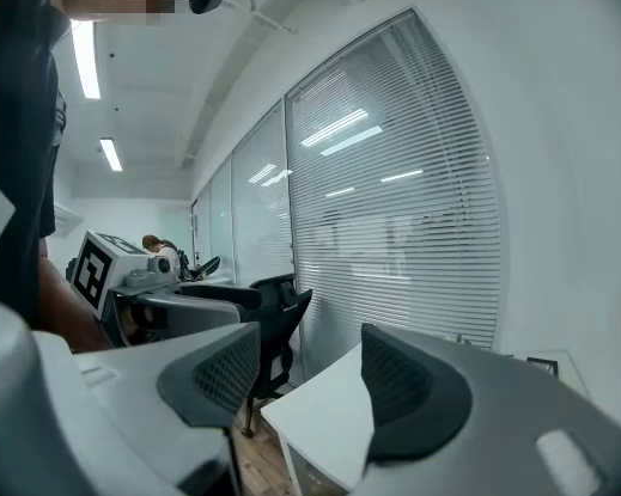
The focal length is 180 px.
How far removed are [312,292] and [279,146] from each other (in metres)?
1.133

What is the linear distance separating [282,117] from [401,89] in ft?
3.046

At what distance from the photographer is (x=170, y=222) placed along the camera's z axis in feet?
13.285

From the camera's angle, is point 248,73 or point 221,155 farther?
point 221,155

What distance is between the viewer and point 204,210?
3210mm

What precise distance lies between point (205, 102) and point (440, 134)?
3.216 metres

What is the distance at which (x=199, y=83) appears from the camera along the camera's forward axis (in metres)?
1.669

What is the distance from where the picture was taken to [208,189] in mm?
2909

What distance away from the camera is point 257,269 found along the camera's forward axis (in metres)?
1.683

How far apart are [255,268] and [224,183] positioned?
4.531 ft

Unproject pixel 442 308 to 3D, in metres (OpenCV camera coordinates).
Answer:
(0.537, 0.257, 0.638)

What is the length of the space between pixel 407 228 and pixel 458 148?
1.281ft

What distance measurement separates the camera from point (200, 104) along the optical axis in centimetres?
206.8

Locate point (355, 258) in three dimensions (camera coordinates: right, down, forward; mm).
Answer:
(236, 57, 931)

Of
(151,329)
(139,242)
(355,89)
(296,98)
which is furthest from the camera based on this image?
(139,242)

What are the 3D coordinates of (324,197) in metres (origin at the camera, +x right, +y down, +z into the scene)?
(0.085, -0.296, 1.041)

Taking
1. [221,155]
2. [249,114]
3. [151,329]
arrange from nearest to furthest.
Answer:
[151,329], [249,114], [221,155]

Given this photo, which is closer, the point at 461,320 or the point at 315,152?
the point at 461,320

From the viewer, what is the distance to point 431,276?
26.37 inches

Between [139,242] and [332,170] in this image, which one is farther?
[139,242]

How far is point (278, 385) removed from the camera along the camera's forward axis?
1.011m

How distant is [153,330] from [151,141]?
184.12 inches

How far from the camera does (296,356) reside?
1.364 metres
